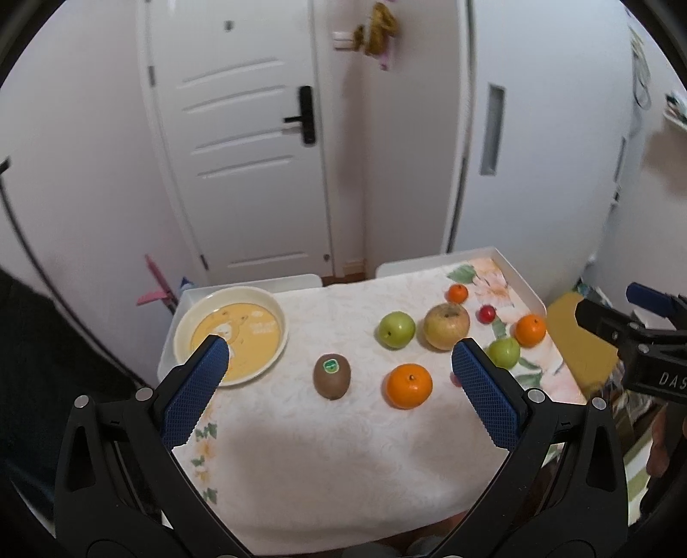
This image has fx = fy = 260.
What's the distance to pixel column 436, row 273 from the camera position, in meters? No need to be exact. 0.50 meters
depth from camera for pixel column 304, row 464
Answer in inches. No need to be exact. 10 inches
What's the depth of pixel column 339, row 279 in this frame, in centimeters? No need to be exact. 162 centimeters
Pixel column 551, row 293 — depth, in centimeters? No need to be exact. 88 centimeters
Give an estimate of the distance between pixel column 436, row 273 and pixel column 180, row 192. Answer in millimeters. 1230 millimeters
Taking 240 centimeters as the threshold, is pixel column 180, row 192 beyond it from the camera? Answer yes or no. no
